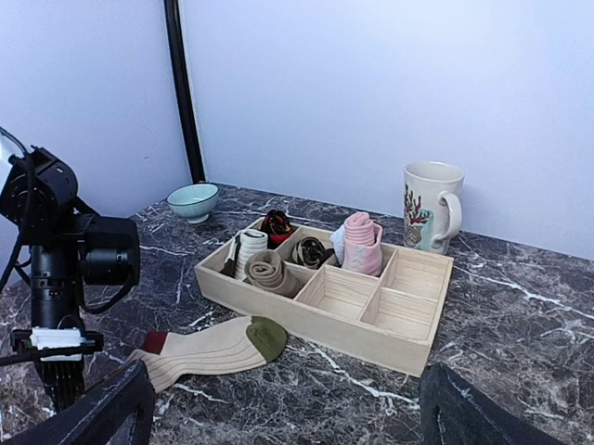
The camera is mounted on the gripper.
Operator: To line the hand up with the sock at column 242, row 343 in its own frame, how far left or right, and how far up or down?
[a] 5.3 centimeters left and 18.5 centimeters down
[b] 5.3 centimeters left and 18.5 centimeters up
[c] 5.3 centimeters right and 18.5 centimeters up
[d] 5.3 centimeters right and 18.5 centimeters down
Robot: [a]
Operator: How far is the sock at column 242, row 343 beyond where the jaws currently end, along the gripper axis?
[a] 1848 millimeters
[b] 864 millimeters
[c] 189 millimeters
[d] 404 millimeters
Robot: [c]
